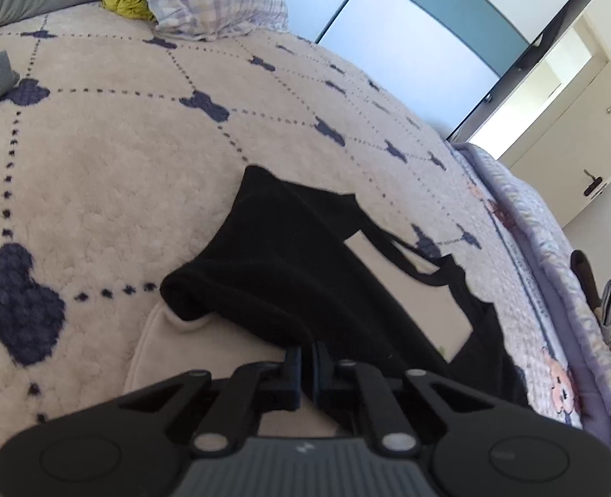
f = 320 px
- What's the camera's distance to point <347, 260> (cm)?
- Around 22.4 cm
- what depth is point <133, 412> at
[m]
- Around 0.062 m
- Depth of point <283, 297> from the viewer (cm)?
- Around 17.2 cm
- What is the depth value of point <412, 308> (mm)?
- Around 258 mm
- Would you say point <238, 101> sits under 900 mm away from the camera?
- Yes
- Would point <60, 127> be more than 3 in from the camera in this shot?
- Yes
